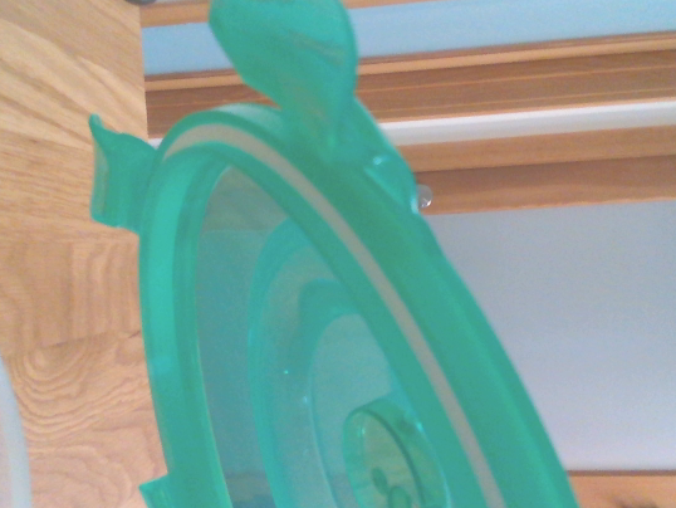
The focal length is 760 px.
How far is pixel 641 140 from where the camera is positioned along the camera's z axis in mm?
1999

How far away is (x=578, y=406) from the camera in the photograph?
1.997 metres

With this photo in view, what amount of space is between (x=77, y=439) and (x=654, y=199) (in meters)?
1.844

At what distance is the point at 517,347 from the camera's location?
2055mm

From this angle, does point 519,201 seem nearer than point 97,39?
No

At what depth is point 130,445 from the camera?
0.496 m

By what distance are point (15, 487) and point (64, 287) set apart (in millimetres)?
219

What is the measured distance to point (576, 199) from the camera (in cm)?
204.2

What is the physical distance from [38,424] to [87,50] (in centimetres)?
22.2

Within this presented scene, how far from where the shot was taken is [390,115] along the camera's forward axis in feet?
6.704

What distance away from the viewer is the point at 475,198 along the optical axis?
83.40 inches

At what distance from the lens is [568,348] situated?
79.36 inches

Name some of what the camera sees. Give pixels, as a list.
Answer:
- lid (346,381)

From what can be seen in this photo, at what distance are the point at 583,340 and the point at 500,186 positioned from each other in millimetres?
465

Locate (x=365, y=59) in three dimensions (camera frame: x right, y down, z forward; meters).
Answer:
(0.070, -0.505, 1.988)

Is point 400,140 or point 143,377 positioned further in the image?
point 400,140

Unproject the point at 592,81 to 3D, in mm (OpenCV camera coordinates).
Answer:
(631, -429, 1910)
